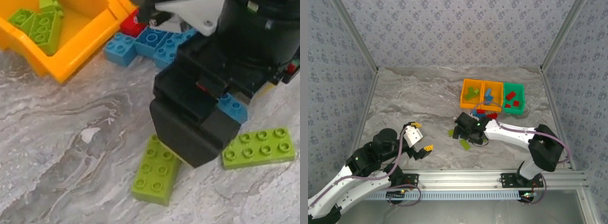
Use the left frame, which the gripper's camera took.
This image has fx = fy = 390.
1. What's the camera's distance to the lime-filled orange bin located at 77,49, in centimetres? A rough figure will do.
45
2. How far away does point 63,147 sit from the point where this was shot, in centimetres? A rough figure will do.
42
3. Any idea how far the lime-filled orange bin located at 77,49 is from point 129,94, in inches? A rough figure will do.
3
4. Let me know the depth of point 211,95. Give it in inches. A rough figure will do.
10
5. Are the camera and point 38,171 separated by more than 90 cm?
Nope
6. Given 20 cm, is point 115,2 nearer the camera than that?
Nope
